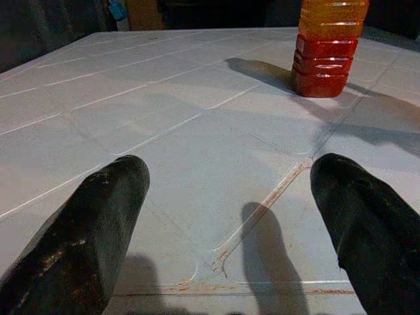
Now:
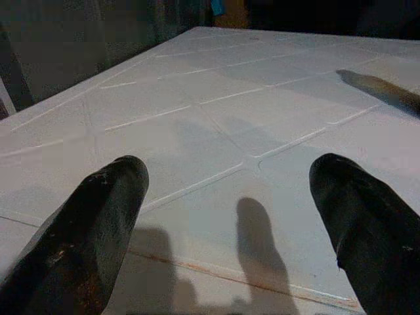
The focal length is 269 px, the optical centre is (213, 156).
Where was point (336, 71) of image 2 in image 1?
[225, 60]
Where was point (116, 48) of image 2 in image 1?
out of view
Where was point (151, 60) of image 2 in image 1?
[31, 71]
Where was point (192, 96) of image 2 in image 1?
[68, 102]
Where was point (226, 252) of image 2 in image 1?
hidden
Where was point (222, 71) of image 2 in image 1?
[109, 74]
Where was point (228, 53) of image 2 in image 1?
[121, 55]
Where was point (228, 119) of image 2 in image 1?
[100, 120]
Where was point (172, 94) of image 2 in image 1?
[45, 104]
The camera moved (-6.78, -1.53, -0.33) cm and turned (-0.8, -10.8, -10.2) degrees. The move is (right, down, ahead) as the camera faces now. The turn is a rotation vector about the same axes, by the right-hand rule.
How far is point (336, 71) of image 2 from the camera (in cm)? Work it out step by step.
Match in image 1: (225, 60)
Lens distortion: small
Without the rotation = (225, 60) rotated by (0.8, 10.8, 10.2) degrees = (295, 61)
Shift in x = 295 − 336 = -41 px
Pixels from centre = 295 − 213 = 82 px
Depth = (focal length × move right − pixels from centre × move ahead) ÷ shift = (269 × (-6.78) − 82 × (-0.33)) ÷ (-41) = (-1823.82 − (-27.06)) ÷ (-41) = -1796.76 ÷ (-41) = 43.8 cm
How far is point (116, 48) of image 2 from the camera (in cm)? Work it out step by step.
Match in image 1: out of view, so can't triangulate
Estimated depth ≈ 45.3 cm
